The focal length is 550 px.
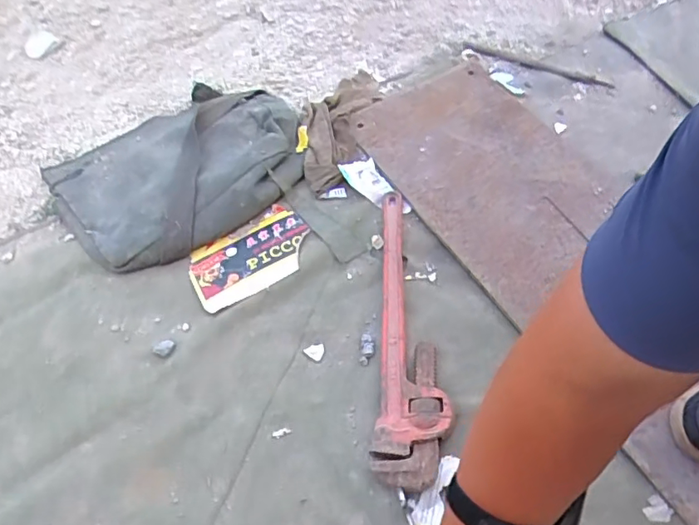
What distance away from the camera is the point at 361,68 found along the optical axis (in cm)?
92.7

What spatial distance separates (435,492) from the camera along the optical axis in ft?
1.804

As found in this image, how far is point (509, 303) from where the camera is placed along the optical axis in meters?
0.658

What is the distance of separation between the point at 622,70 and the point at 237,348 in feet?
2.291

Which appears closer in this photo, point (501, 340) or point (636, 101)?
point (501, 340)

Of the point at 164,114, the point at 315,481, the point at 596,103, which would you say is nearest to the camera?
the point at 315,481

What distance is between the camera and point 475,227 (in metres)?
0.718

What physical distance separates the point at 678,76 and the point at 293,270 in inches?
25.38

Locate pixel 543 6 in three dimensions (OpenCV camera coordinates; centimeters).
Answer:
(33.3, -44.0, 91.9)

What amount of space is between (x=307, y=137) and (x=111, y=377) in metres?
0.413

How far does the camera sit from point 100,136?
3.085 feet

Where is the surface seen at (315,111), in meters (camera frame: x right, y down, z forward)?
(-0.050, -0.229, 0.845)

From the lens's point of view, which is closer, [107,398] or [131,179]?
[107,398]

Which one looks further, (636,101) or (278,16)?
(278,16)

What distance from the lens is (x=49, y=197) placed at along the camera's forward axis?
86.2 cm

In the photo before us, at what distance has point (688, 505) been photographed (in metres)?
0.521

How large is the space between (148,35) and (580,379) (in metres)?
1.073

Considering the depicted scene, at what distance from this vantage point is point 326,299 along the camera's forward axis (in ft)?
2.275

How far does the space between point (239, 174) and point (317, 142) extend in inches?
4.84

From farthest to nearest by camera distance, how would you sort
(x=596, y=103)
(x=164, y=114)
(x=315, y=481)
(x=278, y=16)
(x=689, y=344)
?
(x=278, y=16), (x=164, y=114), (x=596, y=103), (x=315, y=481), (x=689, y=344)

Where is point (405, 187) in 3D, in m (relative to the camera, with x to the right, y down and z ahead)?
(0.078, -0.104, 0.756)

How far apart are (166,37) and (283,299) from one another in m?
0.665

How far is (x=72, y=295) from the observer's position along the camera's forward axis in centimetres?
74.8
